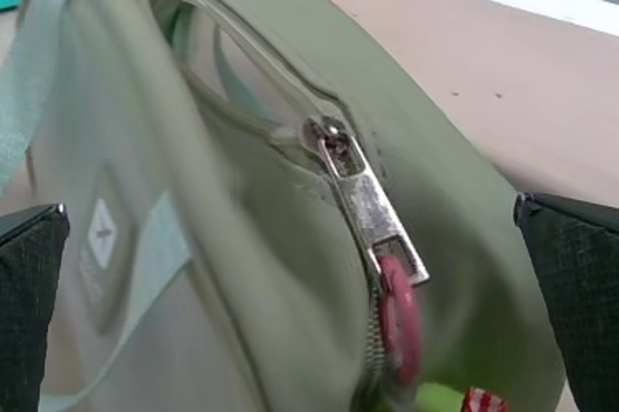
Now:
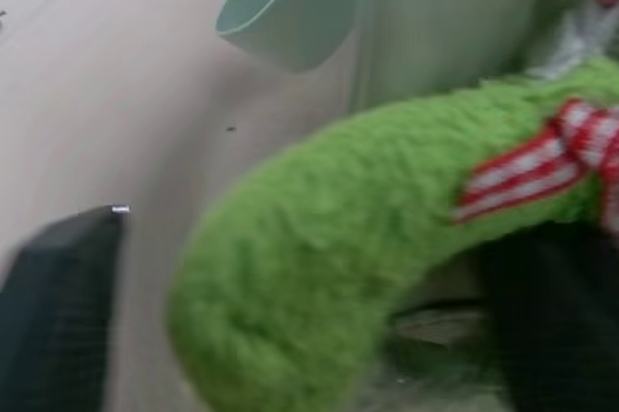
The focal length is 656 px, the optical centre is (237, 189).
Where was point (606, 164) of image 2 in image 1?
moved
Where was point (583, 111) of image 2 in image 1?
moved
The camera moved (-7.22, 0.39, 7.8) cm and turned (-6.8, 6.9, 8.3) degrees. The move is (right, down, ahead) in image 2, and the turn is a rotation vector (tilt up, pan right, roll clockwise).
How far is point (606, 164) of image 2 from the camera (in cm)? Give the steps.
Same point in image 1: it moved, so can't triangulate
Depth by eye ≈ 7.3 cm
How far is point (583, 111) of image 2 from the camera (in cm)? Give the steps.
Same point in image 1: it moved, so can't triangulate
Depth by eye ≈ 7.4 cm
